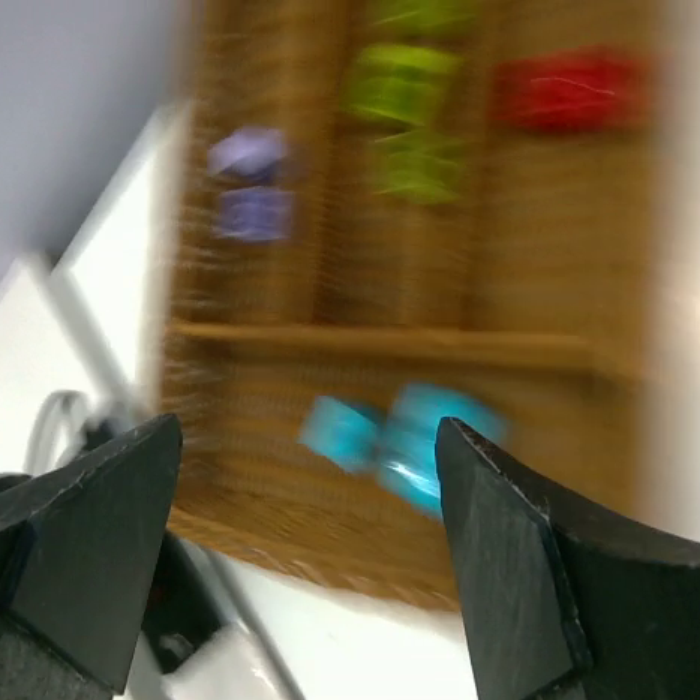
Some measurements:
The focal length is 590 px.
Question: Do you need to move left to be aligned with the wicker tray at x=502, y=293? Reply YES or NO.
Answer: NO

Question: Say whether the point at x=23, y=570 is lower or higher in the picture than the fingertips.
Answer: In the picture, the point at x=23, y=570 appears lower than the fingertips.

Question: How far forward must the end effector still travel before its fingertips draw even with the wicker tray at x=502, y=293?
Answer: The wicker tray at x=502, y=293: 15.0cm.

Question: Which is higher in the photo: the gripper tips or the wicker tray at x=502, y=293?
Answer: The wicker tray at x=502, y=293 is higher in the photo.

